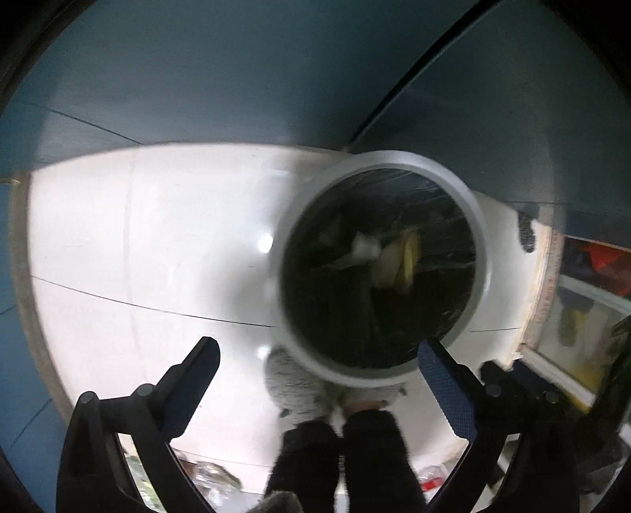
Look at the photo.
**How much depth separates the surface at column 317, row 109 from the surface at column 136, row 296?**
258 mm

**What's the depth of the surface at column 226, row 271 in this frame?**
474 mm

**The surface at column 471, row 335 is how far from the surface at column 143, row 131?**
892 mm

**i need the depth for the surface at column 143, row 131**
260 mm

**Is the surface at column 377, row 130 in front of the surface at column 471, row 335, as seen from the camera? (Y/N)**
Y

